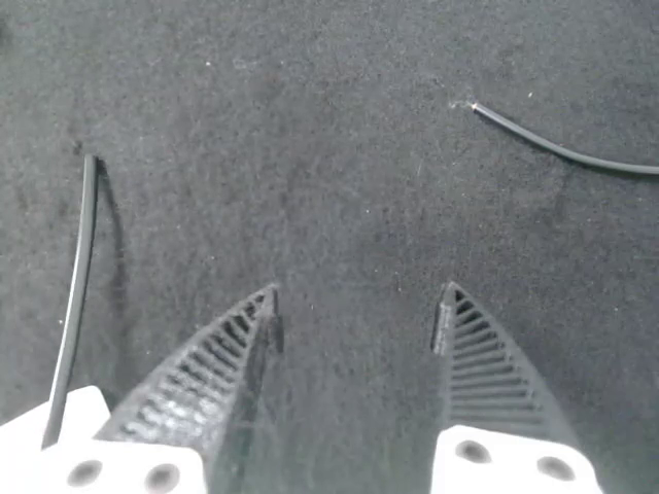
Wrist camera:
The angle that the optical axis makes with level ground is 77°.
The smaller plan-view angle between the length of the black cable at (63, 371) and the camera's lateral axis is 87°.
